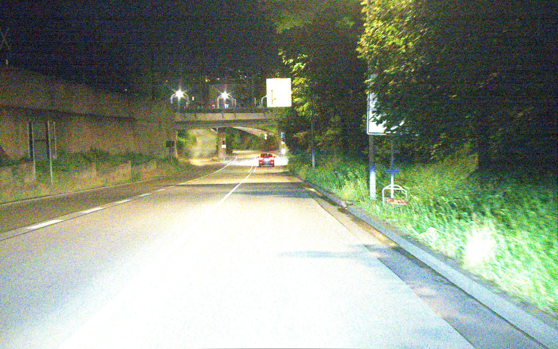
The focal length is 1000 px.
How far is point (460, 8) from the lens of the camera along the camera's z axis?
1570cm

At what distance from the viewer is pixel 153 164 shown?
262 ft

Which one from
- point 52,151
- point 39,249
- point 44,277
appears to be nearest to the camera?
point 44,277

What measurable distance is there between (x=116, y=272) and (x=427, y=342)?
5.92m

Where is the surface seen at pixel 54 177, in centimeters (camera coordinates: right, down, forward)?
(-945, 28, 4227)

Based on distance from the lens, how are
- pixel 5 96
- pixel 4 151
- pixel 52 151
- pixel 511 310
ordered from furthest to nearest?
pixel 5 96 > pixel 52 151 > pixel 4 151 > pixel 511 310

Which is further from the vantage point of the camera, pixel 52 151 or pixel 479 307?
pixel 52 151

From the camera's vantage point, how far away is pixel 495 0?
18.4 m

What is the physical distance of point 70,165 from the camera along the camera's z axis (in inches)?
1916

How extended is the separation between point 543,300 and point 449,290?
2544 mm

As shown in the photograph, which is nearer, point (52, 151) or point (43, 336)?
point (43, 336)

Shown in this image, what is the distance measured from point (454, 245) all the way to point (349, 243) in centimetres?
467

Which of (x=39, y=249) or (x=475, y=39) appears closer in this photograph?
(x=39, y=249)

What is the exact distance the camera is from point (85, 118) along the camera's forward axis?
6340cm

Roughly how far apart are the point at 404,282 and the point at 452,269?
60 centimetres

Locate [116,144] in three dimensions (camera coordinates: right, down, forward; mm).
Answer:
(-12127, -1964, 75085)

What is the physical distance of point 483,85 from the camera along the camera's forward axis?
17819 millimetres

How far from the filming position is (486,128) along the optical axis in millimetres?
20141

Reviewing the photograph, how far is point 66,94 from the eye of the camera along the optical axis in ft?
194

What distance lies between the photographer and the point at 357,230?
20441mm

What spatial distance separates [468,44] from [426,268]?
18.7 feet

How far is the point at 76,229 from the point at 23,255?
5.48 metres

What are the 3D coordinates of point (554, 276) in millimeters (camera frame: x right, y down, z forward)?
(2674, 1012, 9597)
